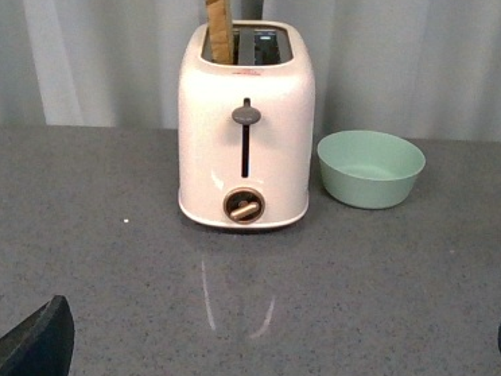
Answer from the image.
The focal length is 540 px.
Along the gripper's pointing direction, the toaster lies ahead of the fingertips by 35.5 cm.
